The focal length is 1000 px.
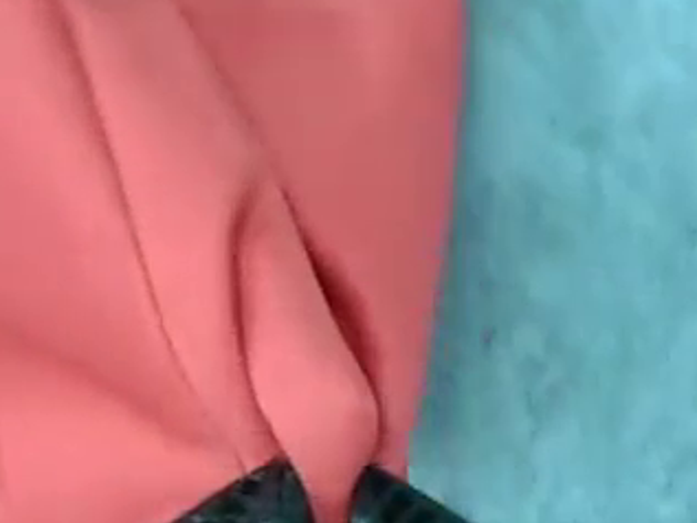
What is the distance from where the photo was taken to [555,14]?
21.1 cm

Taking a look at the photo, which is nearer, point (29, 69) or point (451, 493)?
point (29, 69)

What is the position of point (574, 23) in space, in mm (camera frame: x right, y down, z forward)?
(47, -49, 211)

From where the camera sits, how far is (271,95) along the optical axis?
6.61 inches

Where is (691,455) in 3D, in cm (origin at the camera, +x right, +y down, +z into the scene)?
(8.4, 4.8, 24.0)

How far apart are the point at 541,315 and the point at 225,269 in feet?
0.32

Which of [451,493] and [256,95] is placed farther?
[451,493]

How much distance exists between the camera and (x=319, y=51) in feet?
0.55

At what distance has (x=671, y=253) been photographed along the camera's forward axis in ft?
0.74

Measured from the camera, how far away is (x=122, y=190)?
16.1 centimetres

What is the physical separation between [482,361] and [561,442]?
1.17 inches

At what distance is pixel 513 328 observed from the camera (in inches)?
8.99

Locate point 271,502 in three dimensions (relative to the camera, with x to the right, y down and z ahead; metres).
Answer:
(-0.010, 0.031, 0.125)

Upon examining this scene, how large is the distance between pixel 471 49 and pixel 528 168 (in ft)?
0.09

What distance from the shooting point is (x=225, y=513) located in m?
0.12

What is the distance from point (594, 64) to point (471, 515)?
0.11 meters

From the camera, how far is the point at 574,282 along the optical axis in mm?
226

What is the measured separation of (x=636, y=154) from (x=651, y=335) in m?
0.04

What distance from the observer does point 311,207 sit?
166 millimetres

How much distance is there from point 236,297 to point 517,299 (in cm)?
8.9

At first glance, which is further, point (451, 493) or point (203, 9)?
point (451, 493)
